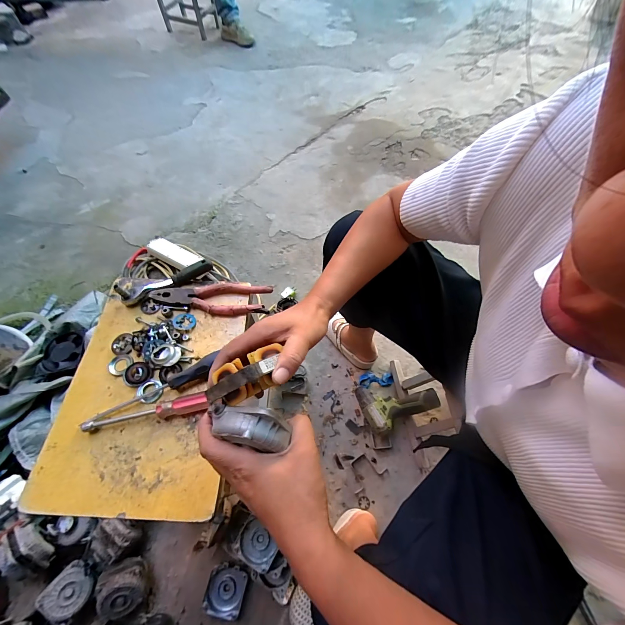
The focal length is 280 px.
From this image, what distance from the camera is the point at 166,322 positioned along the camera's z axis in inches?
17.32

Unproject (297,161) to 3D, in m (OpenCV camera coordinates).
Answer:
(-0.070, -0.703, 1.317)

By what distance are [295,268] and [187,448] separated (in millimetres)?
766

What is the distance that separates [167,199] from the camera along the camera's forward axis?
120.0 centimetres

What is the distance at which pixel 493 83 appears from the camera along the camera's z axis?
62.19 inches

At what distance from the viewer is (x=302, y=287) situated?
3.278 ft

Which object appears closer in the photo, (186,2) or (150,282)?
(150,282)

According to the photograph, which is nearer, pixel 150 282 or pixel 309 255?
pixel 150 282

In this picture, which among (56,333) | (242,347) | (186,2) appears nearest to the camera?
(242,347)

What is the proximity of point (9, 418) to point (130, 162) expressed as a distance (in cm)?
113.7

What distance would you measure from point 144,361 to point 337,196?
1.035m

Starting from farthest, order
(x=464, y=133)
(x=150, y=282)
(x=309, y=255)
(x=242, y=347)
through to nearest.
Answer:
(x=464, y=133) → (x=309, y=255) → (x=150, y=282) → (x=242, y=347)

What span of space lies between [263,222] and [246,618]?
115.3 cm

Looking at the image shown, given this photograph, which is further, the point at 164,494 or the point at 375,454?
the point at 375,454

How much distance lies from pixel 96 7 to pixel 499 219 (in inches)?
111.54

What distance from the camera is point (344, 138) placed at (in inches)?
55.50

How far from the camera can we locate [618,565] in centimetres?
16.8

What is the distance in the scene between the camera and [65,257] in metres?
1.078

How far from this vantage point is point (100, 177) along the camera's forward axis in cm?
124.6

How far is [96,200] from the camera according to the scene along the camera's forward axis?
119.7cm

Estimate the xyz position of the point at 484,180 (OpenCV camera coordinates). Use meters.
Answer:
(0.141, -0.107, 0.231)

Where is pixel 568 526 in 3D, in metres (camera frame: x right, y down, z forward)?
(0.198, 0.166, 0.215)

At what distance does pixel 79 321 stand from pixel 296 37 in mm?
2208
